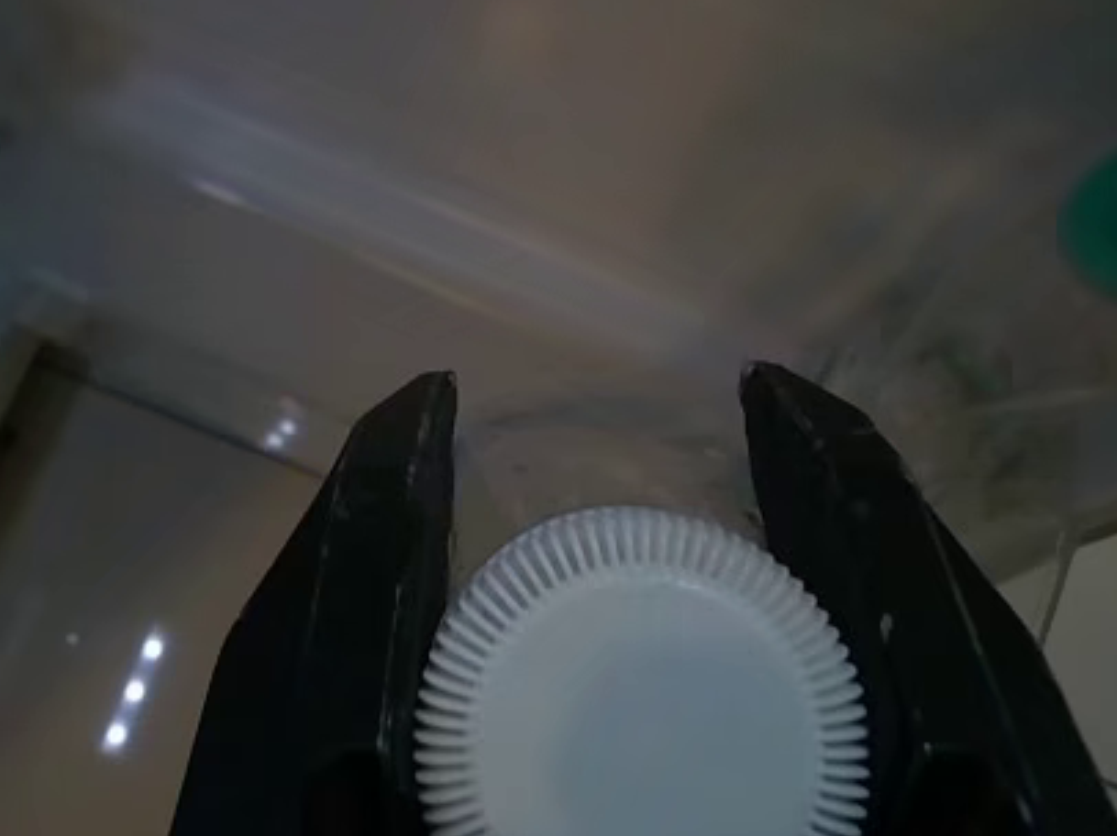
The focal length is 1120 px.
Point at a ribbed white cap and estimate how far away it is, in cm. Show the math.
Location: (639, 730)
Opposite edges: (419, 734), (868, 734)
Span in the image = 868 - 419 = 449 px
Actual span: about 2.8 cm
Distance = focal length * actual span / span in the image = 1120 * 2.8 / 449 = 7.0 cm
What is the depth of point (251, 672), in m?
0.073
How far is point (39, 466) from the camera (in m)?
0.652
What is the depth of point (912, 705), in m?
0.070
